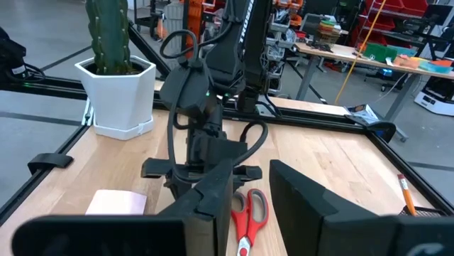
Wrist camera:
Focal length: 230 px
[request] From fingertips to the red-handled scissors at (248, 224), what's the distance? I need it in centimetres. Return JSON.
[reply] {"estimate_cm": 26.9}
